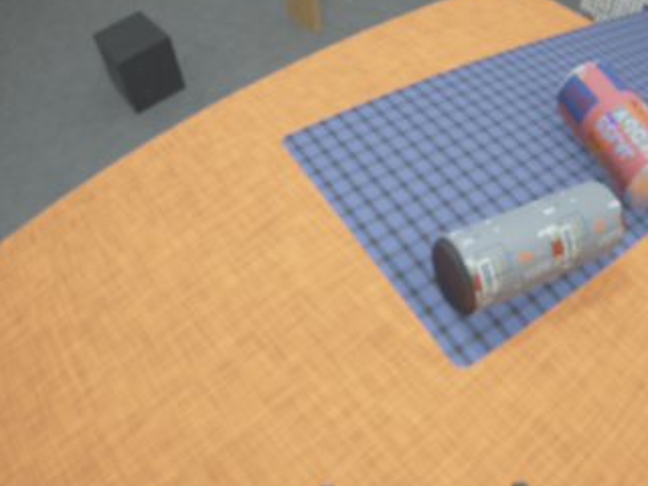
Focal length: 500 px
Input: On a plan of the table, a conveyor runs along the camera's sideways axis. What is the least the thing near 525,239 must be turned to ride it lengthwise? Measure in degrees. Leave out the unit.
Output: 21
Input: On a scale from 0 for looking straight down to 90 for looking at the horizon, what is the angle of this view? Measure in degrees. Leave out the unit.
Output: 35
